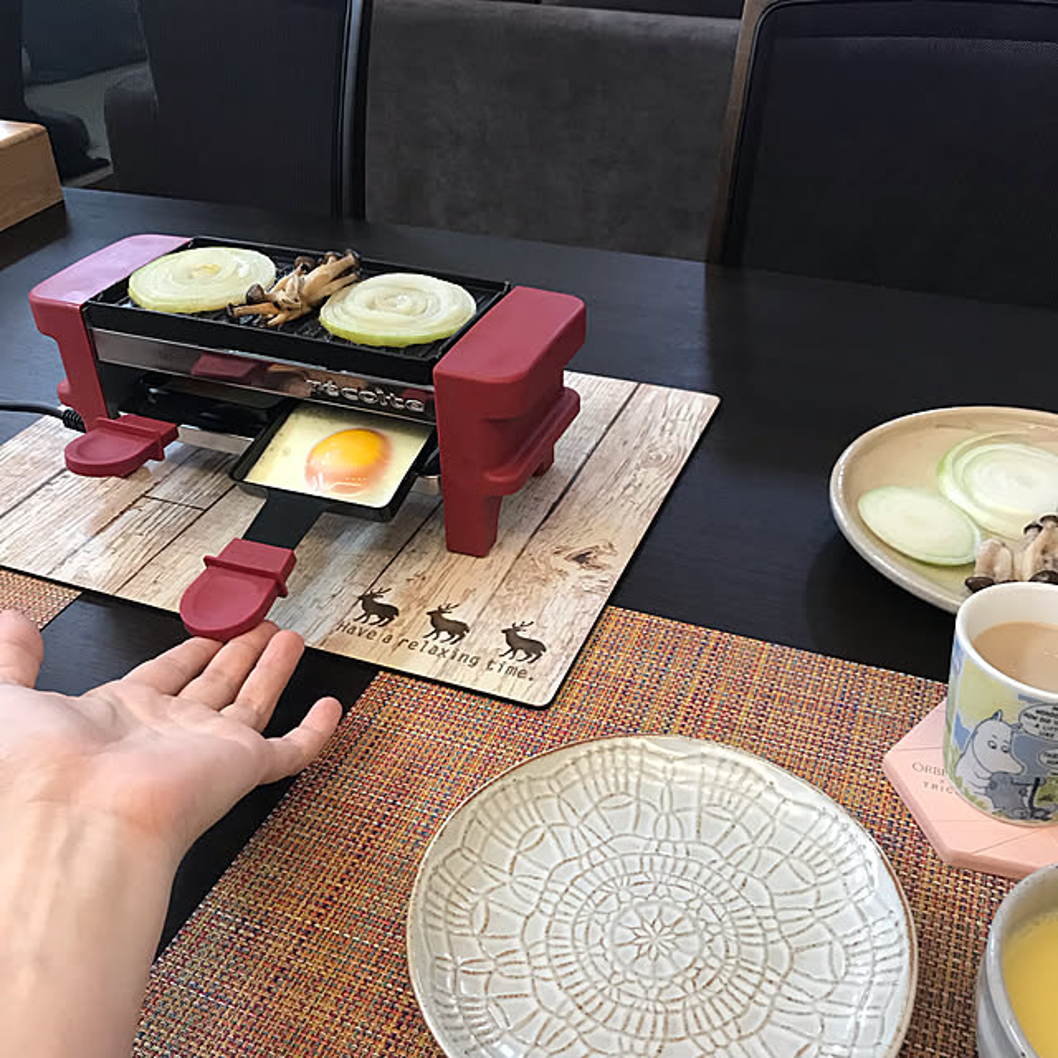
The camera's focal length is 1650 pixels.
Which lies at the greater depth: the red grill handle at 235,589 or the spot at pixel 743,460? the spot at pixel 743,460
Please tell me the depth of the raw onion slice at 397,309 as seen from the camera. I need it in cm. 83.7 cm
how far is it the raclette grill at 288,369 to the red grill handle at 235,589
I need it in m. 0.126 m
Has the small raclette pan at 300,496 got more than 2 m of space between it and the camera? no
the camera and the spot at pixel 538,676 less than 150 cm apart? yes
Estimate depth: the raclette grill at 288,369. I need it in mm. 835 mm
